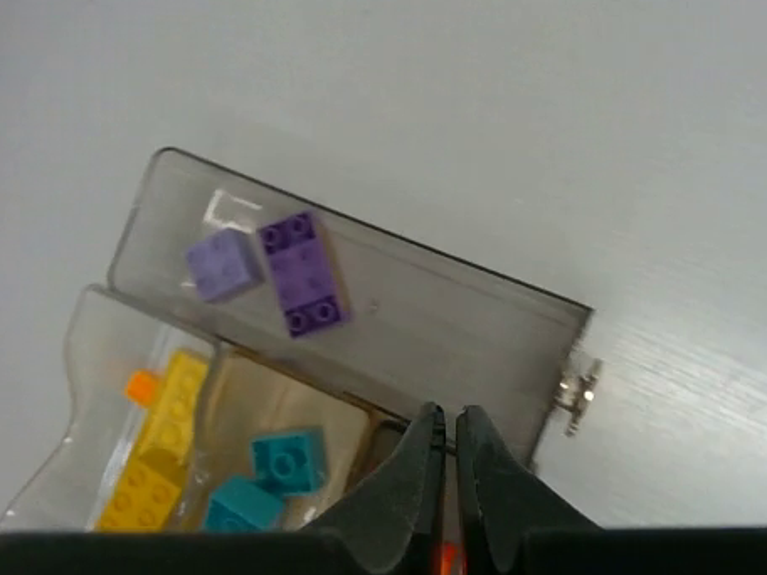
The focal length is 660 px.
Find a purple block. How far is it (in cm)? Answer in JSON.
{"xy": [224, 268], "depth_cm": 35.5}
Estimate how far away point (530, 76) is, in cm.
35.1
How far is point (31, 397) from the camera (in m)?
0.398
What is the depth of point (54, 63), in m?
0.400
